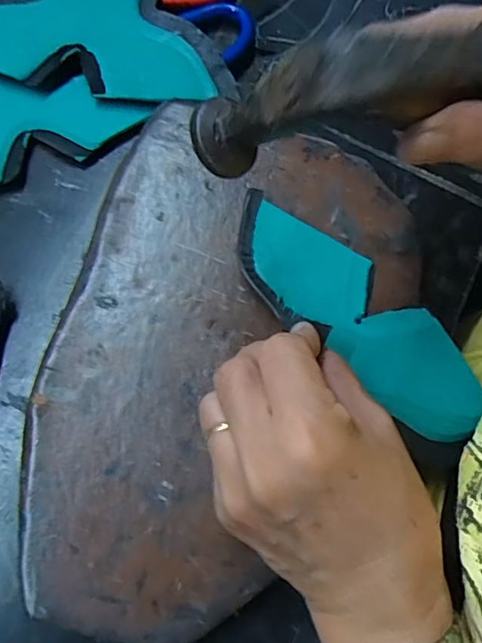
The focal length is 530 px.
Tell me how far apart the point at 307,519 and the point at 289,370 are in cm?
5.3

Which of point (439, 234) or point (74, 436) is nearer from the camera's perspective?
point (74, 436)

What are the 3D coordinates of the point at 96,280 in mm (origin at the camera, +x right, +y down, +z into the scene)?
(-73, -21, 272)

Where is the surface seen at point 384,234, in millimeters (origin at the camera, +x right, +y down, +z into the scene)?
(78, -47, 291)

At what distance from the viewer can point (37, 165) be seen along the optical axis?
31.5 cm

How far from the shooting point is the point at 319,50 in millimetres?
160

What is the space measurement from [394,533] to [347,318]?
0.113 m

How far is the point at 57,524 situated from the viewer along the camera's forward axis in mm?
231

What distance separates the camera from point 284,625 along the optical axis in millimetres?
239

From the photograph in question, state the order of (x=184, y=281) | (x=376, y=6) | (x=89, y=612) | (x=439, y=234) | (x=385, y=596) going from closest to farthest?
(x=385, y=596) < (x=89, y=612) < (x=184, y=281) < (x=439, y=234) < (x=376, y=6)

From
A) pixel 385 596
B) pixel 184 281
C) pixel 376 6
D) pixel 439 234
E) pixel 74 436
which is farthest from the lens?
pixel 376 6

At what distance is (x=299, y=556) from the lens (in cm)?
19.7

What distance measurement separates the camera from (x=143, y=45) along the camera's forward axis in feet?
1.078

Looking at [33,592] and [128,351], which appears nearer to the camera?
[33,592]

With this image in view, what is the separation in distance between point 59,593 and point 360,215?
0.235m

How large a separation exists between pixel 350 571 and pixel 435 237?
20.0 centimetres

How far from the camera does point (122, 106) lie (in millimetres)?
324

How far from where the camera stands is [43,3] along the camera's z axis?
33.9 centimetres

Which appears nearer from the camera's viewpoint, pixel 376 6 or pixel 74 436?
pixel 74 436

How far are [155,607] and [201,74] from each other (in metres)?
0.288

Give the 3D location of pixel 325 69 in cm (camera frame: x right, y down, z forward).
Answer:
(2.5, -7.4, 16.1)

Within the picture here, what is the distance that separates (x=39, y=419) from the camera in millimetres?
247

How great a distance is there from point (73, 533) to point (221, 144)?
0.570 feet
